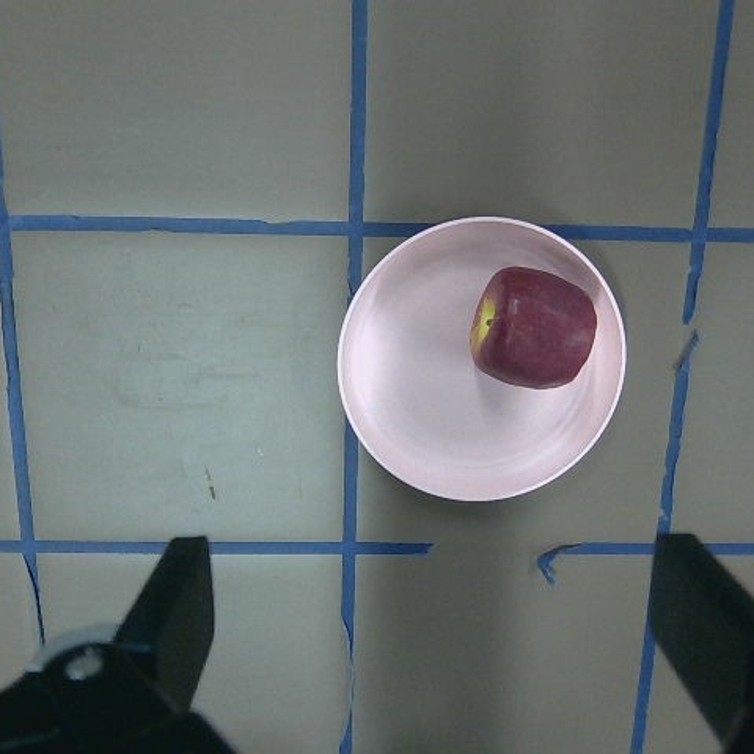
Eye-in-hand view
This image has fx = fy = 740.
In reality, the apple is 7.9cm wide.
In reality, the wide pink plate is 19.5cm wide.
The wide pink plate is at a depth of 53.2cm.
